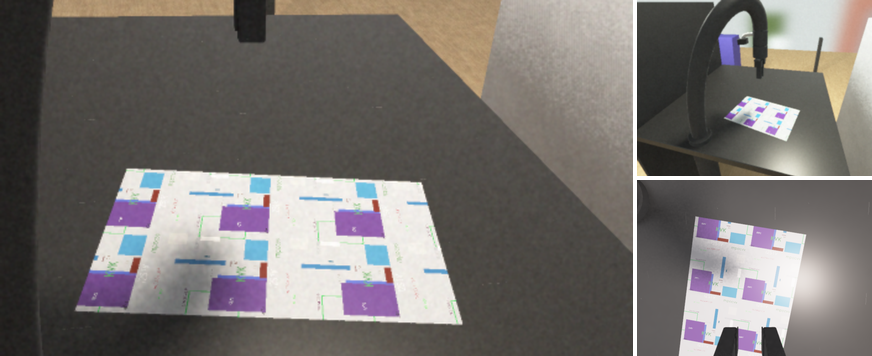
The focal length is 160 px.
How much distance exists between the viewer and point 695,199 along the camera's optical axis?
30.3 cm

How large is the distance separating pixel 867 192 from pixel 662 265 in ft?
1.326

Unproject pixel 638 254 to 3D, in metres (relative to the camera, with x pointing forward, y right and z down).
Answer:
(0.319, -0.227, -0.027)

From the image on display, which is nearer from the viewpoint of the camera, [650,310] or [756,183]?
[756,183]

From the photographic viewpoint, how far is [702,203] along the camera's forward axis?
0.994 feet

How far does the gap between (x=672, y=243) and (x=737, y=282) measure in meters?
0.145

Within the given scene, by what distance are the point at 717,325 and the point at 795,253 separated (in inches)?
8.32

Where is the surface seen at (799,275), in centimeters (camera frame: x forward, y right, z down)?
(30.8, 8.6, 1.4)

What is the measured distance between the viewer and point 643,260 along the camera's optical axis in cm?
32.0

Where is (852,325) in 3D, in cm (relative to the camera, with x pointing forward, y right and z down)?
(31.3, 19.2, 11.2)

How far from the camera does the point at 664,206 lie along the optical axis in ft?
1.006

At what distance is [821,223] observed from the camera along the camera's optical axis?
0.296 meters

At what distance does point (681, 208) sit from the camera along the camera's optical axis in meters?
0.305

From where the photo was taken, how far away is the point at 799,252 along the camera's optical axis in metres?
0.303

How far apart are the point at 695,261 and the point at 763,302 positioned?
0.157 meters

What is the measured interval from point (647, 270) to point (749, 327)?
0.231m

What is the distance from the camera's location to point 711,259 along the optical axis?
1.026ft

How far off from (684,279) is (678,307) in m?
0.059

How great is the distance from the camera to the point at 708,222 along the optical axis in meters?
0.306

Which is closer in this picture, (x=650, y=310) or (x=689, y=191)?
(x=689, y=191)
